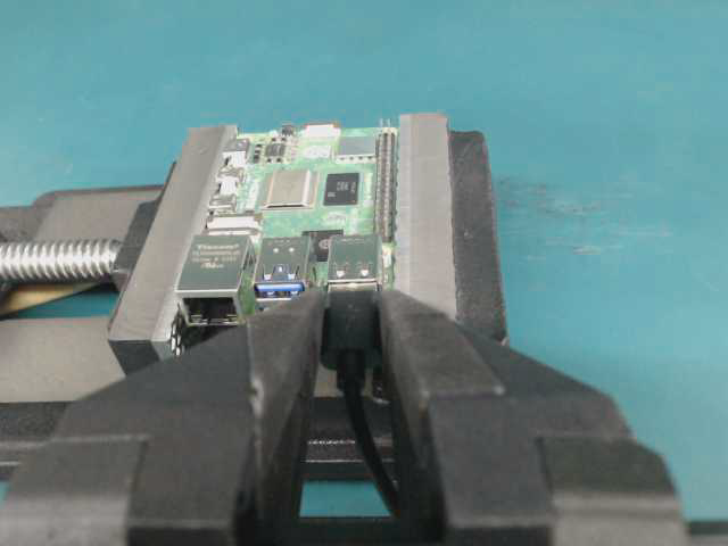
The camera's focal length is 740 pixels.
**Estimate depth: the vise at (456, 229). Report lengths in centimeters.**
about 21.7 cm

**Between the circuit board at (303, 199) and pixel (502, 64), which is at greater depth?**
pixel (502, 64)

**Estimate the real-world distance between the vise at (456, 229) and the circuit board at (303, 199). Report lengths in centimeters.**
about 4.7 cm

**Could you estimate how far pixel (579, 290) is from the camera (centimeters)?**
about 26.1 cm

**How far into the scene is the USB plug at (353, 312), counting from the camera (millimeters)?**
about 163 mm

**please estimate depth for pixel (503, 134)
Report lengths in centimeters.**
about 33.6 cm

